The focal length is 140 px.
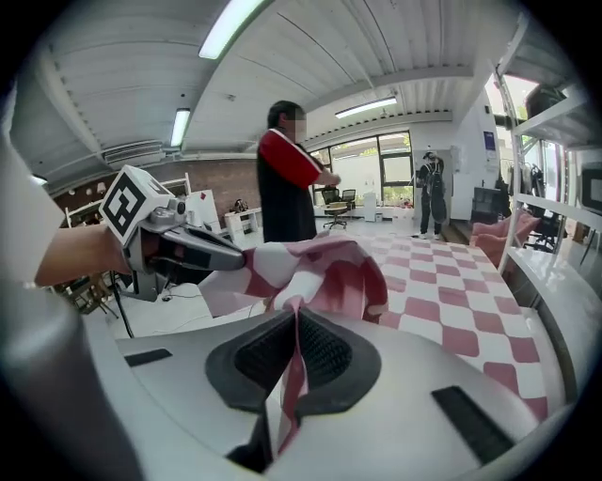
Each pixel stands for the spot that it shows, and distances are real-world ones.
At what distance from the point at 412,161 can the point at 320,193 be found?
9.823 ft

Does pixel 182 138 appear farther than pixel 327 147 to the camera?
No

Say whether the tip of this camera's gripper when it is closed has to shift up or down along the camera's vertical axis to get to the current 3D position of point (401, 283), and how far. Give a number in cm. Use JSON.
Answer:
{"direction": "down", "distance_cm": 6.7}

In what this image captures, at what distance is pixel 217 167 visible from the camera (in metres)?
3.521

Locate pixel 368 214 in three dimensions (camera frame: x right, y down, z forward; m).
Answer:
(1.939, -0.741, 3.678)

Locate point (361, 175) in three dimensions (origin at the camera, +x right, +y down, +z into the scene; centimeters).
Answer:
(186.1, -195.1, 376.1)

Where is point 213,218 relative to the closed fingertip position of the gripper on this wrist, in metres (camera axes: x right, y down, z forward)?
(-2.173, -0.638, 3.181)

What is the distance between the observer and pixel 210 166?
336.5 cm

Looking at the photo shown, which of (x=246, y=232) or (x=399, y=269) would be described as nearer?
(x=399, y=269)

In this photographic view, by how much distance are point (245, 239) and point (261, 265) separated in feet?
12.871

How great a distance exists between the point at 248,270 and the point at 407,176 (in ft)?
14.661

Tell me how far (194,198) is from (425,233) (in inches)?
198.67

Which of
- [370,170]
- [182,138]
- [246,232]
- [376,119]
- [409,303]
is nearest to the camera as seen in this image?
[409,303]

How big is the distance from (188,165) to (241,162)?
1.595 metres

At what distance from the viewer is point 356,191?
4002mm

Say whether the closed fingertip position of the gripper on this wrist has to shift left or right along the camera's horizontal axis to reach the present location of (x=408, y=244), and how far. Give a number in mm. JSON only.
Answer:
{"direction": "right", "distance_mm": 505}

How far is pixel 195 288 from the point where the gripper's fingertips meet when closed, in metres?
2.323

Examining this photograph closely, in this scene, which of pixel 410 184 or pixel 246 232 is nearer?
pixel 410 184

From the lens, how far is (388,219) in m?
3.489

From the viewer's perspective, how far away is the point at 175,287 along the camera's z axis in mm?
1771

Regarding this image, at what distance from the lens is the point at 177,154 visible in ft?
8.111

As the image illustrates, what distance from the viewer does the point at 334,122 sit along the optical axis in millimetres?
2974

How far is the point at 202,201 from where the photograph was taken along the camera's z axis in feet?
9.914

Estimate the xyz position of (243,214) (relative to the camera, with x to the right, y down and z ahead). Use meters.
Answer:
(-1.598, -0.771, 3.913)

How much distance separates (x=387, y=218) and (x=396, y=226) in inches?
23.65

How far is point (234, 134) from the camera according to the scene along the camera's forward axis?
2855 mm

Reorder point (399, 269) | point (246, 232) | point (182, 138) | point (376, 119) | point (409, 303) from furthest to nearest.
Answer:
point (246, 232)
point (376, 119)
point (182, 138)
point (399, 269)
point (409, 303)
